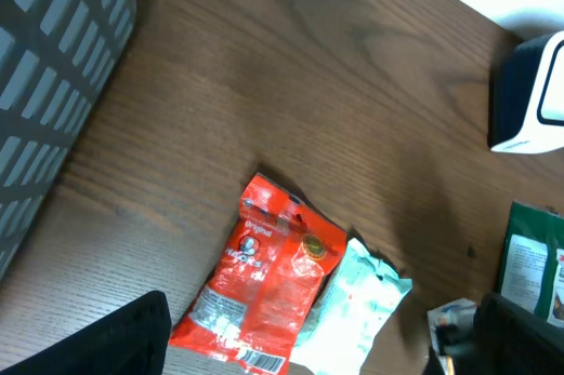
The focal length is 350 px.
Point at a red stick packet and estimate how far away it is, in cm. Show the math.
Pixel: (241, 325)
Edge pixels: (219, 261), (309, 306)
Apparent span = sqrt((309 - 219)**2 + (306 - 261)**2) = 101 px
Physical span ~ 9.0 cm
Distance from the camera = focal length * physical span / apparent span = 350 * 9.0 / 101 = 31.2 cm
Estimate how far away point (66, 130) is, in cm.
22.5
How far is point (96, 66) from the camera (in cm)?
22.3
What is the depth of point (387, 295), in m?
0.349
